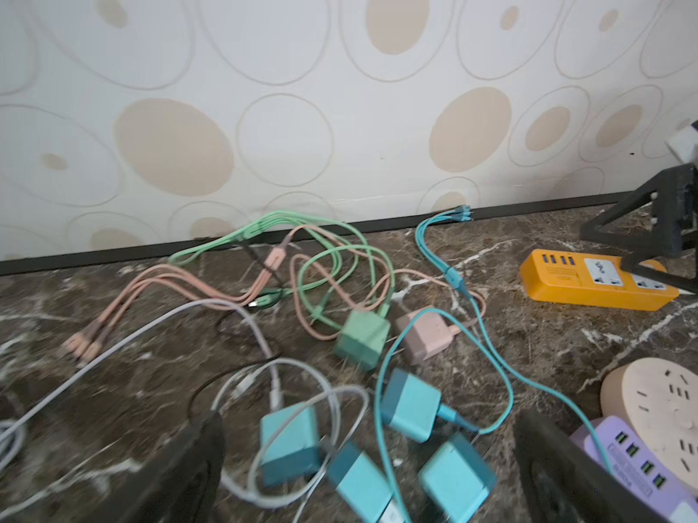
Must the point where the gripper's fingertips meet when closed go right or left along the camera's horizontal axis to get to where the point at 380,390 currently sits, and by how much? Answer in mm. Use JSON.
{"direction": "right", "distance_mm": 24}

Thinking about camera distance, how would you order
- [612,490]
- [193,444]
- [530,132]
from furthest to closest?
[530,132] → [193,444] → [612,490]

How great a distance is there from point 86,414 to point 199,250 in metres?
0.173

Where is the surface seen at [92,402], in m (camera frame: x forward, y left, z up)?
(0.271, 0.222, -0.115)

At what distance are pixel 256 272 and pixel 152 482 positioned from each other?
29.3 centimetres

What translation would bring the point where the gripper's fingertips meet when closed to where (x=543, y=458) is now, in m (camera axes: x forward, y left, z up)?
(-0.018, -0.047, 0.001)

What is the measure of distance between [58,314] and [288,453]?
27.8 cm

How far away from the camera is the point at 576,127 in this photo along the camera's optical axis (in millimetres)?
370

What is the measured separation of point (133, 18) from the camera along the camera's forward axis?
23.7 centimetres

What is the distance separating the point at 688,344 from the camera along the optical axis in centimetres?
30.0

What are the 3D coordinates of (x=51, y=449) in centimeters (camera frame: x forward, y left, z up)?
(25.1, 23.7, -14.1)

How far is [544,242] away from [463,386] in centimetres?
23.0

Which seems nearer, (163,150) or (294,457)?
(294,457)

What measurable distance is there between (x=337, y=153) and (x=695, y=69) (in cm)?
44.8

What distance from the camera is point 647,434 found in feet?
0.753

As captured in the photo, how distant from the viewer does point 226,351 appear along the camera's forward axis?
0.297 meters

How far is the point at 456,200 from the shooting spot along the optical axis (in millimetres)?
433

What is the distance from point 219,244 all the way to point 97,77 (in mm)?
179

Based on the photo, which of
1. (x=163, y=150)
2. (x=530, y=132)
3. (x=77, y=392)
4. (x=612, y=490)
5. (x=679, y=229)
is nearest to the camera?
(x=612, y=490)

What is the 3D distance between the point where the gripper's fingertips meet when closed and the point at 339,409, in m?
0.191

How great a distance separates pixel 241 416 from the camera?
26.5cm

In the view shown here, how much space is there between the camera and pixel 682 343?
30.1 centimetres

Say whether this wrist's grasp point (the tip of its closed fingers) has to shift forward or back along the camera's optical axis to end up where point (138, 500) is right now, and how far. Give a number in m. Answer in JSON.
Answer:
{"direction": "back", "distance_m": 0.030}

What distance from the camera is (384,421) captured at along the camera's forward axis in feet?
0.813

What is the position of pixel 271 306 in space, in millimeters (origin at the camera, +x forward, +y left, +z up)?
(322, 83, -45)

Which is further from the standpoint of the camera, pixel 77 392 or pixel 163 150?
pixel 163 150

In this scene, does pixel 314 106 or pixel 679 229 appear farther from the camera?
pixel 314 106
